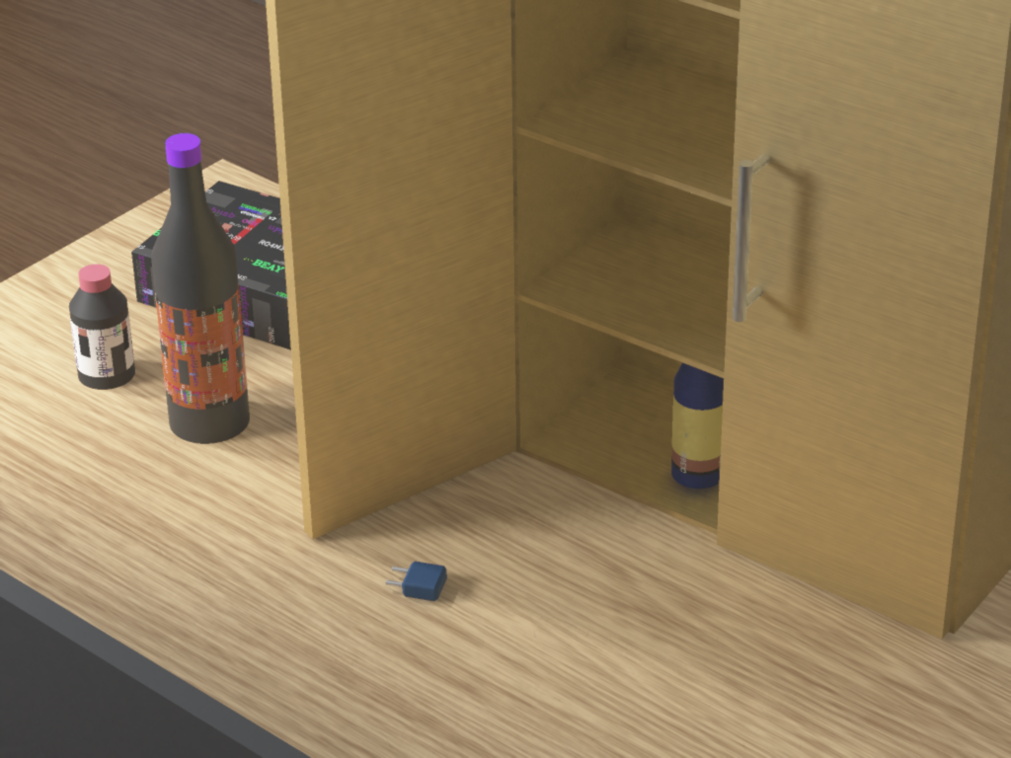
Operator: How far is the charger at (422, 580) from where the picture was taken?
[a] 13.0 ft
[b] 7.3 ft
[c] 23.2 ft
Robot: [b] 7.3 ft
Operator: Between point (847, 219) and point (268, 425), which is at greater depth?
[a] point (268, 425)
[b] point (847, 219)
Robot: [a] point (268, 425)
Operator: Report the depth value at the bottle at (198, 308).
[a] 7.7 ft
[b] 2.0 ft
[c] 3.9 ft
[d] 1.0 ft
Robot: [a] 7.7 ft
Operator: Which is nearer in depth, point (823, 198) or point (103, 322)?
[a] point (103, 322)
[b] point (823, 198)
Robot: [b] point (823, 198)
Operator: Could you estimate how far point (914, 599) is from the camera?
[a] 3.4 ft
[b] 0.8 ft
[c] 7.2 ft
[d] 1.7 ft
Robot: [c] 7.2 ft
